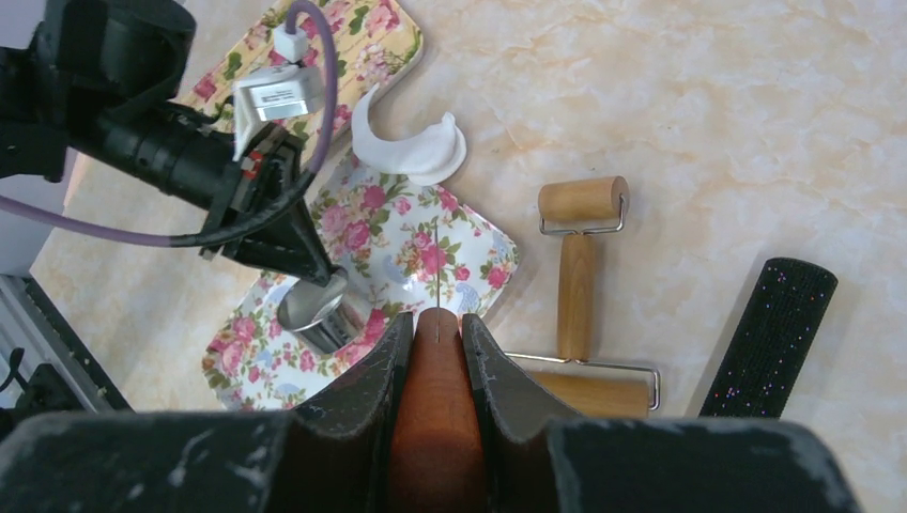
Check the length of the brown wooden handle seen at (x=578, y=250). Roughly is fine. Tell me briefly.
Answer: around 3 inches
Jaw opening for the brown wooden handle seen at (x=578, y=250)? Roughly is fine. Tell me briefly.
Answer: roughly 1 inch
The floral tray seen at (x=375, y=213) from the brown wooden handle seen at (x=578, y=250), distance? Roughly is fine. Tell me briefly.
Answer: Roughly 8 inches in a straight line.
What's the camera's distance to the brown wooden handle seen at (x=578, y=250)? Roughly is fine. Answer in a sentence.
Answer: That's 13 inches.
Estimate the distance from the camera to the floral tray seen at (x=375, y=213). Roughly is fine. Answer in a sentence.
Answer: Its depth is about 17 inches.
